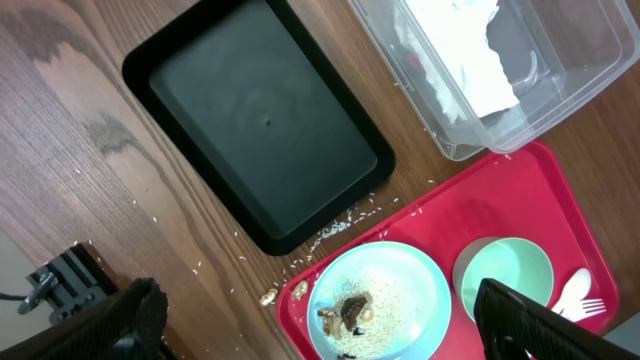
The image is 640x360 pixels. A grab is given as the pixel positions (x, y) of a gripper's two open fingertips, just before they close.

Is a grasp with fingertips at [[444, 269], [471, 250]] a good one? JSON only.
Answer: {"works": false, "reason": "finger_hits_object"}

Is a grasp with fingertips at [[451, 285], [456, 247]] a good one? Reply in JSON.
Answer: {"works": false, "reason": "finger_hits_object"}

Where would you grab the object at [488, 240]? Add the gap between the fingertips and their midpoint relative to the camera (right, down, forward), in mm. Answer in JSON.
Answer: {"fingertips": [[445, 259], [479, 293]], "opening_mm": 69, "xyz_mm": [188, 127, 428]}

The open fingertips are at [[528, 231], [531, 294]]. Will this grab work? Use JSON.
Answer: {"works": true}

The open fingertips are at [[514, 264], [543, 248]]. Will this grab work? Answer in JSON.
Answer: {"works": true}

